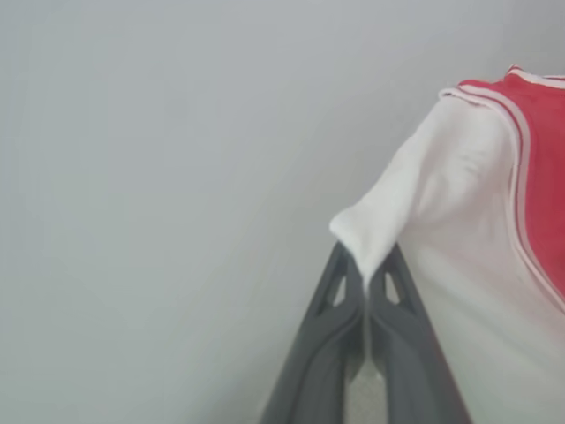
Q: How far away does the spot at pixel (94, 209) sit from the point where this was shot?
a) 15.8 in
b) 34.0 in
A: a
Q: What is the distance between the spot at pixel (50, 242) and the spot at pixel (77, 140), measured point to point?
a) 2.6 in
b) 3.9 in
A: b
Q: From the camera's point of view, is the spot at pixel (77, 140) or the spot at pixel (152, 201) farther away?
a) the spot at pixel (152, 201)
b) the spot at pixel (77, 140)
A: b
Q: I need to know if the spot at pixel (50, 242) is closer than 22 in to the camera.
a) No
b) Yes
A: b
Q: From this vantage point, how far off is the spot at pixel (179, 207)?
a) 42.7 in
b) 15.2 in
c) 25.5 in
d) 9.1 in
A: b
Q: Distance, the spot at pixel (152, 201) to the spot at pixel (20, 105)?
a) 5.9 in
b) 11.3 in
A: a
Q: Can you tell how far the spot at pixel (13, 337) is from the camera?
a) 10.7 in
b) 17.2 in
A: b
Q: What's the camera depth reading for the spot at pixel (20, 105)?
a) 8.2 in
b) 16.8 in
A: b
